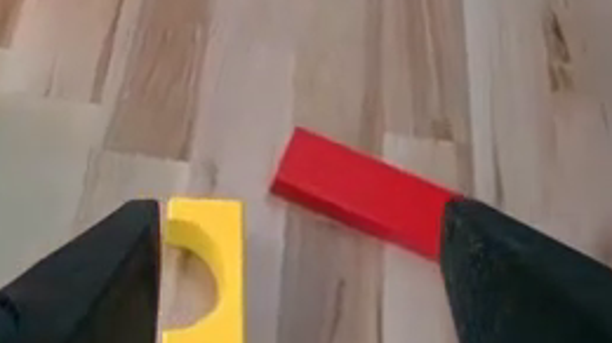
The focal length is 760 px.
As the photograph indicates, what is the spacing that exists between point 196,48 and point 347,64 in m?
0.074

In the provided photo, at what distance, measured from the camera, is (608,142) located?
1.272ft

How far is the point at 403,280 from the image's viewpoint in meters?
0.333

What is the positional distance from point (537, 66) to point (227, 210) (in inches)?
7.61

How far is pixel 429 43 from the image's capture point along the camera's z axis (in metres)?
0.391

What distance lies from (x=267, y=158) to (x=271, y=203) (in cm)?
2.1

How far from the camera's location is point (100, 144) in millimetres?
328

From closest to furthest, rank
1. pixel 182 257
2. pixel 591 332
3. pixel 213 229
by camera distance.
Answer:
pixel 591 332
pixel 213 229
pixel 182 257

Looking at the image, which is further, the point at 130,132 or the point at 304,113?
the point at 304,113

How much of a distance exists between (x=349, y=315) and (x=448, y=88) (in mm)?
128

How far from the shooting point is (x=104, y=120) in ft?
1.095

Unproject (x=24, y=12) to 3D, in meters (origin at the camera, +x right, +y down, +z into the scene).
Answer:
(-0.134, -0.076, 0.349)

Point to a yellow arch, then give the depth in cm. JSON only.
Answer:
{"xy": [227, 280], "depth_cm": 28.8}

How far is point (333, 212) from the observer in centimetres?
33.4

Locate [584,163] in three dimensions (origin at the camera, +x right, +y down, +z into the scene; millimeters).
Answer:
(133, -5, 379)

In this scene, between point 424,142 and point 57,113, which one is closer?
point 57,113

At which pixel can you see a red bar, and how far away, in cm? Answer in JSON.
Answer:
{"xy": [363, 191], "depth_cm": 33.1}

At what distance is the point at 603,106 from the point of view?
0.397 metres

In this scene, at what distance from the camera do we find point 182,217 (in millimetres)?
295
